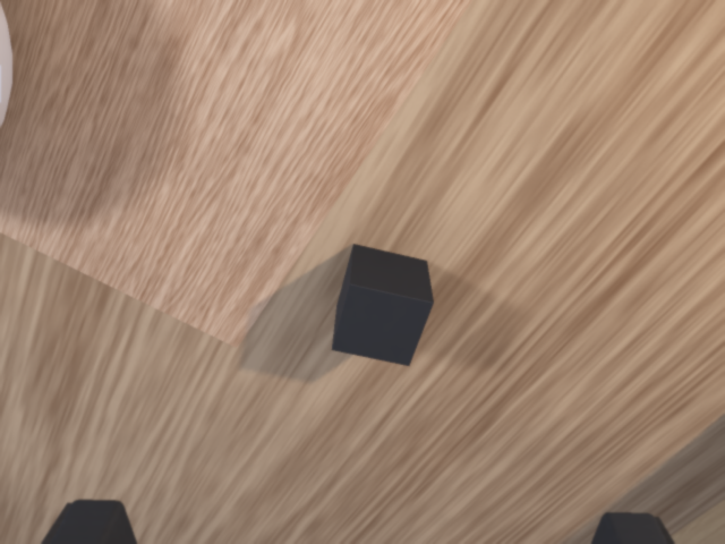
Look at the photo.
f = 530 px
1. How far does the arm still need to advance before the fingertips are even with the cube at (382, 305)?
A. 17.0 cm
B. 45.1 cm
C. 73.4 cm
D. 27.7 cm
A
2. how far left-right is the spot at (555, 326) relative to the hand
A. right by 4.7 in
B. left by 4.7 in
A
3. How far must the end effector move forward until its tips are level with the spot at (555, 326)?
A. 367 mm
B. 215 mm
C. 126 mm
B
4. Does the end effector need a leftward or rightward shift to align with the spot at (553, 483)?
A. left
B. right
B
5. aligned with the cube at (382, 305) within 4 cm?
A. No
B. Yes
A
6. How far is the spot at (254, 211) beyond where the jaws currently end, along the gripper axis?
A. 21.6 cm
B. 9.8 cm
A
